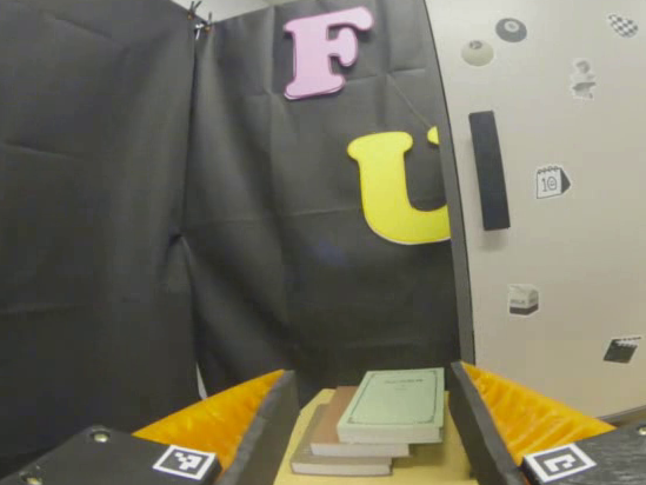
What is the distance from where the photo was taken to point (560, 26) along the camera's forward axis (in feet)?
1.11

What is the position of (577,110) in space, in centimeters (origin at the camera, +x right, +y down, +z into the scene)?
(30.3, -17.0, 34.7)

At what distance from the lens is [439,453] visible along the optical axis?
0.59 m

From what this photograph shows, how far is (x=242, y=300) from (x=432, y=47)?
0.88 meters

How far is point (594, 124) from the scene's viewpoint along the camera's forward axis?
338 millimetres

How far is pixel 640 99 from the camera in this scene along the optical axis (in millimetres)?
300

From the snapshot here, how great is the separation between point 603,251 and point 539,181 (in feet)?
0.41

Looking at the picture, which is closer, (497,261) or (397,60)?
(497,261)

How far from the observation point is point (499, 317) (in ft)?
1.36

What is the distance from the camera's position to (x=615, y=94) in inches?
12.49

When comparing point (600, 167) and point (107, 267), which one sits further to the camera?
point (107, 267)

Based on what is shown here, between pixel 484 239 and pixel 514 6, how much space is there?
1.209 feet

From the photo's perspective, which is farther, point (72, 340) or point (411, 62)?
point (411, 62)

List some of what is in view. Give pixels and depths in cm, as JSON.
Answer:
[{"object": "tall pale cabinet", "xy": [588, 170], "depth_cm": 34.9}, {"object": "dark vertical handle", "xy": [488, 172], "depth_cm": 39.5}]

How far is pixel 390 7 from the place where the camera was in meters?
0.96

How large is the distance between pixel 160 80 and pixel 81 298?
2.535 ft

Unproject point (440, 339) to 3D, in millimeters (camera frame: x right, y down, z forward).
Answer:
(283, 285, 883)

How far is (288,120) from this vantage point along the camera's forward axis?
1029 millimetres
